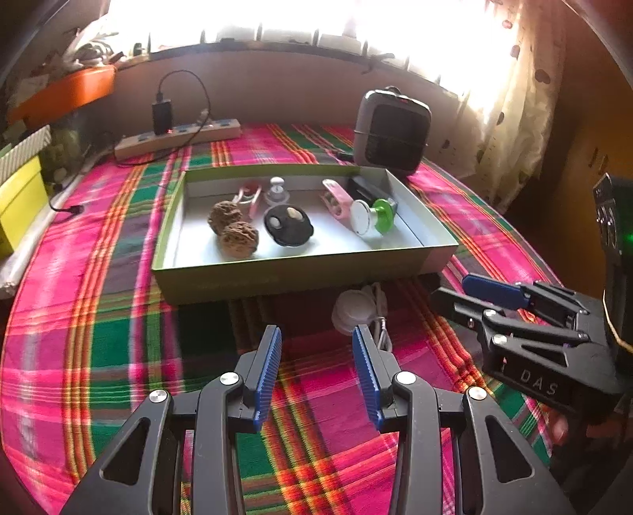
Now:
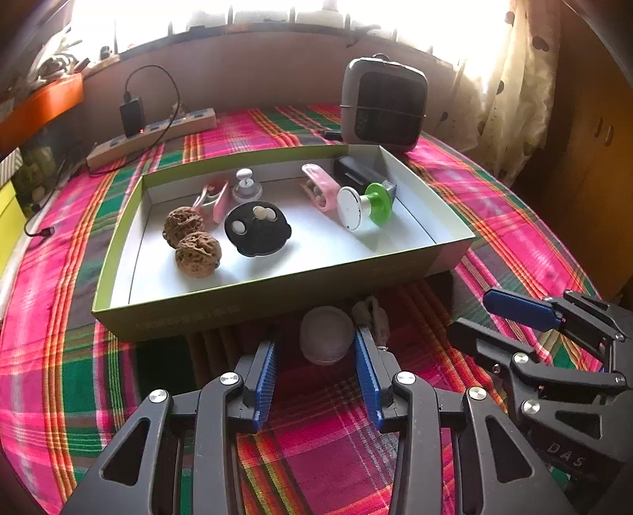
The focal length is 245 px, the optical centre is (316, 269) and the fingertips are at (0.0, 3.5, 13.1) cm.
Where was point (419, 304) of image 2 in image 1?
[411, 294]
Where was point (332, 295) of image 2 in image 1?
[346, 279]
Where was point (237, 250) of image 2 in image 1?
[273, 240]
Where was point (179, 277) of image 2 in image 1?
[222, 256]
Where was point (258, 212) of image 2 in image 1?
[290, 212]
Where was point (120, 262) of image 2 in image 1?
[170, 237]
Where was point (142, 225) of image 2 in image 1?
[182, 212]
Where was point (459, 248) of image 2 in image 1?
[445, 253]
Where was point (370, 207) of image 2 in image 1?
[377, 217]
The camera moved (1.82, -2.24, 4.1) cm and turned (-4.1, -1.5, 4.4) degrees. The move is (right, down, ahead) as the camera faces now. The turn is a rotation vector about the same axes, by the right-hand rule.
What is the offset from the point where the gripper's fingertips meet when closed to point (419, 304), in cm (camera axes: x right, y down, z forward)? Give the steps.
Same point in image 1: (411, 294)
Lens distortion: small
Corrected for the turn = (411, 294) rotated by (4.1, 1.5, -4.4) degrees = (419, 269)
Parallax in y = 269 − 304 = -35 px
Pixels from centre = 269 − 269 = 0 px
Depth = (focal length × move down − pixels from centre × move ahead) ÷ parallax = (245 × (-2.24) − 0 × 4.1) ÷ (-35) = (-548.8 − 0) ÷ (-35) = -548.8 ÷ (-35) = 15.7 cm
Right of the camera ≈ 7.1 cm
Down from the camera ≈ 2.4 cm
Offset = (right, down, depth) − fingertips = (7.1, 2.4, 15.7) − (0.0, 3.5, 13.1) = (7.1, -1.1, 2.6) cm
If I closed now, would that point be between the fingertips? no
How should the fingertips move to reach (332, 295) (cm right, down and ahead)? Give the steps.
Same point in image 1: (346, 279)
Lens distortion: small
Corrected for the turn = (346, 279) rotated by (4.1, 1.5, -4.4) degrees = (353, 259)
Parallax in y = 259 − 295 = -36 px
Pixels from centre = 259 − 269 = -10 px
Depth = (focal length × move down − pixels from centre × move ahead) ÷ parallax = (245 × (-2.24) − (-10) × 4.1) ÷ (-36) = (-548.8 − (-41)) ÷ (-36) = -507.8 ÷ (-36) = 14.1 cm
Right of the camera = (x − centre x) × depth ÷ focal length = (332 − 316) × 14.1 ÷ 245 = 0.9 cm
Down from the camera = (y − centre y) × depth ÷ focal length = (295 − 269) × 14.1 ÷ 245 = 1.5 cm
Offset = (right, down, depth) − fingertips = (0.9, 1.5, 14.1) − (0.0, 3.5, 13.1) = (0.9, -2.0, 1.0) cm
If I closed now, would that point be between the fingertips? no
